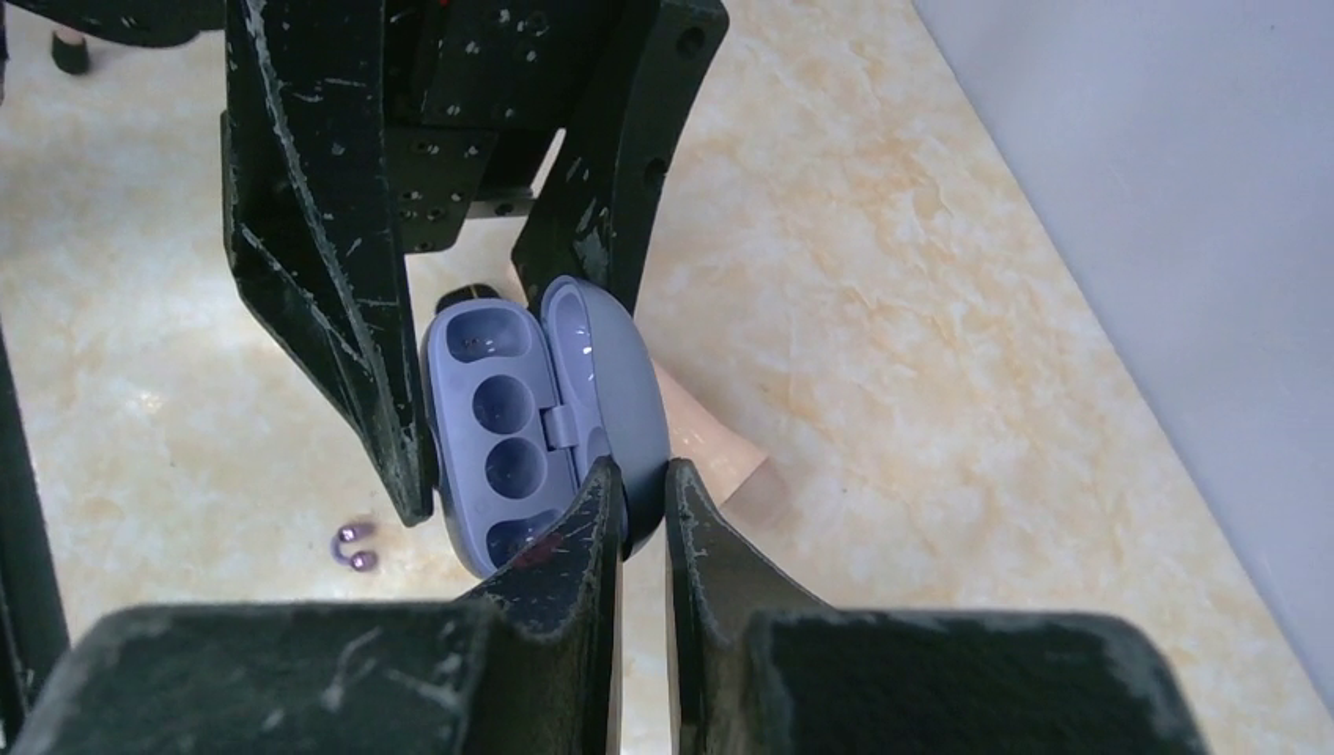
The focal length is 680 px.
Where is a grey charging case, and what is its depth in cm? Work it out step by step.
Pixel: (543, 400)
Endpoints: (435, 439), (663, 406)
Size in the image = √((663 - 435)² + (439 - 406)²) = 230 px
True size ≈ 4.9 cm
Distance from the camera = focal length × true size / size in the image = 680 × 4.9 / 230 = 14.5 cm
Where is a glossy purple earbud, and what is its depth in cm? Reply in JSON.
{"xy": [359, 530], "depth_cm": 41.1}
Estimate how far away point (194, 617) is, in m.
0.033
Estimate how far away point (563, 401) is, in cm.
15.2
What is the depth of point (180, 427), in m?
0.418
